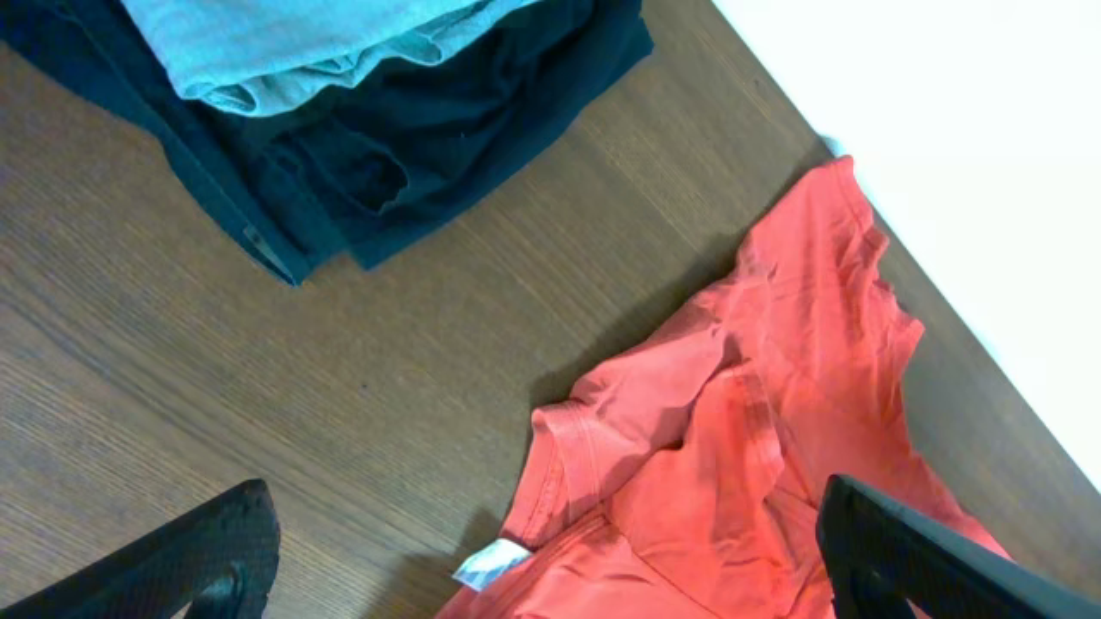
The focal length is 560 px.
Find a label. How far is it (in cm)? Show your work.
Location: (491, 564)
Opposite edges: (462, 583), (516, 544)
Size in the image = sqrt((516 - 462)^2 + (583 - 544)^2) = 67 px
Real size: about 3.7 cm
Distance = focal length * real size / size in the image = 560 * 3.7 / 67 = 30.9 cm
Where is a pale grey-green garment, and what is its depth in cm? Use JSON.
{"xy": [295, 42], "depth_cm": 22.6}
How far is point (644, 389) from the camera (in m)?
0.351
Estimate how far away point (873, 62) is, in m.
0.360
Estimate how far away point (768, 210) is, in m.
0.409
